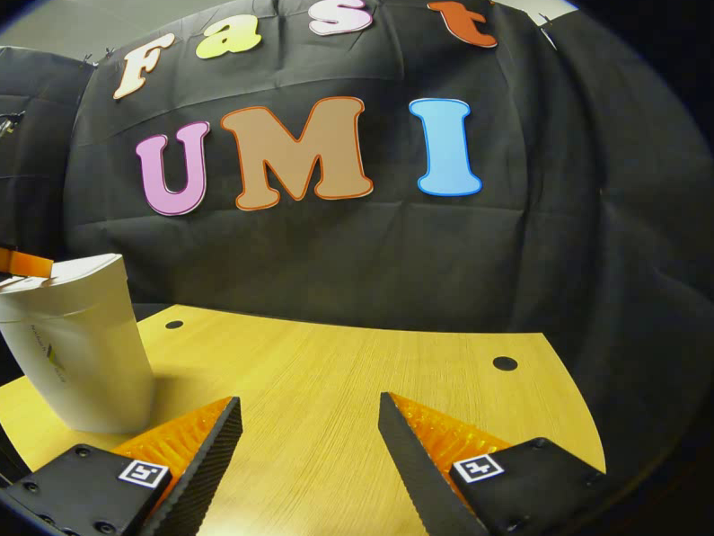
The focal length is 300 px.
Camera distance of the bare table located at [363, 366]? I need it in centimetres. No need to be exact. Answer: 55
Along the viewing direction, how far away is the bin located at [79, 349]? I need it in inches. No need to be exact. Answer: 9
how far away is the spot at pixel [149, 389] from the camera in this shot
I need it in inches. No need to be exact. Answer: 14
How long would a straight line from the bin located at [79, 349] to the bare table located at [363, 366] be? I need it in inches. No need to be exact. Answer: 19
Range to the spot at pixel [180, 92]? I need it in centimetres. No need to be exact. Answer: 66
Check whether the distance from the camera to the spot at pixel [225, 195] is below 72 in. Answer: Yes.
